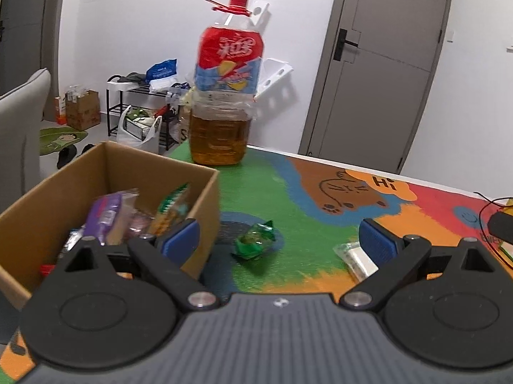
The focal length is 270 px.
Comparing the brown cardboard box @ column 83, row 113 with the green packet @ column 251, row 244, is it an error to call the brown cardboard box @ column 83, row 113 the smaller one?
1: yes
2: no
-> 1
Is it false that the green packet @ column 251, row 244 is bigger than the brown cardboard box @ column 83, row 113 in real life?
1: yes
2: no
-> 1
